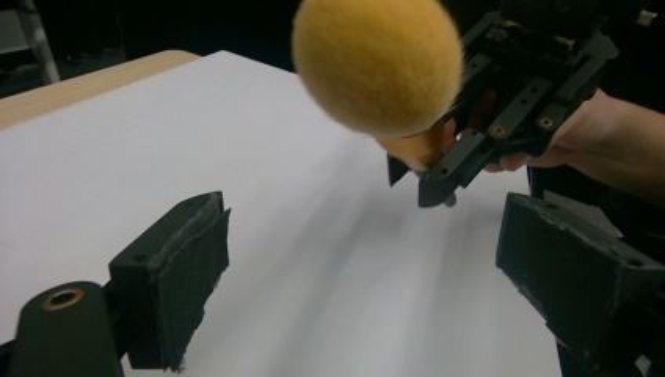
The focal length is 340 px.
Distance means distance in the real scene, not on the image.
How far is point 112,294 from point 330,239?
226 millimetres

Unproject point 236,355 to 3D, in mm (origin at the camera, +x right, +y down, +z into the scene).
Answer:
(-57, 98, 199)

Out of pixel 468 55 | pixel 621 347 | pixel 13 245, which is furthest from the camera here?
pixel 13 245

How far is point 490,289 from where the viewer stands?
0.904 ft

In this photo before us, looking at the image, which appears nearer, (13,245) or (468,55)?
(468,55)

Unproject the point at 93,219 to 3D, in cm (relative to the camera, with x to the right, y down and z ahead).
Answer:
(-18.2, 2.3, 25.7)

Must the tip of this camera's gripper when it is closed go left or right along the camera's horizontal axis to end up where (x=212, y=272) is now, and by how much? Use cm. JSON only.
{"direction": "left", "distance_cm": 4.1}

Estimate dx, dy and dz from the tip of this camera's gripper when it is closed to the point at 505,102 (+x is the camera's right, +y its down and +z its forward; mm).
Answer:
(96, -60, 92)

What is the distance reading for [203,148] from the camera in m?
0.351

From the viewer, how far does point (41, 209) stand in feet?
0.836

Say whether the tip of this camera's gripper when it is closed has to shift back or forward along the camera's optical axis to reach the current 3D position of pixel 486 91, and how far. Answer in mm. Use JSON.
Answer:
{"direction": "forward", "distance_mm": 98}

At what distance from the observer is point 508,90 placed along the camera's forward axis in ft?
0.658

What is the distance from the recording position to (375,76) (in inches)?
3.03

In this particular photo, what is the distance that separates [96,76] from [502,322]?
56.9cm

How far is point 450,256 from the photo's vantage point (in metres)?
0.295

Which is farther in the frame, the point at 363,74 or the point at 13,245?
the point at 13,245

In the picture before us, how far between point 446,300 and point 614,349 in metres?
0.205

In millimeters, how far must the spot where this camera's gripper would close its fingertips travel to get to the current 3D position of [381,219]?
208

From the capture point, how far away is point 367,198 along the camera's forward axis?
336 millimetres

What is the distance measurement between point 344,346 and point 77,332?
7.39 inches

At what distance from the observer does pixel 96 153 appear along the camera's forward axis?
0.316 metres

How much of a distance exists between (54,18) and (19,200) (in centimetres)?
208.0

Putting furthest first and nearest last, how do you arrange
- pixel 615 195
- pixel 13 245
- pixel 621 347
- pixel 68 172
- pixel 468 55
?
1. pixel 615 195
2. pixel 68 172
3. pixel 13 245
4. pixel 468 55
5. pixel 621 347

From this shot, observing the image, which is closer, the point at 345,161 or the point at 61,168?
the point at 61,168

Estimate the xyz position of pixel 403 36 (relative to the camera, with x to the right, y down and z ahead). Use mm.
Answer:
(16, -33, 74)

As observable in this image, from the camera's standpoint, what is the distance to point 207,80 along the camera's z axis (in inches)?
18.64

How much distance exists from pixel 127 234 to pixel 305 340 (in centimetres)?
15.3
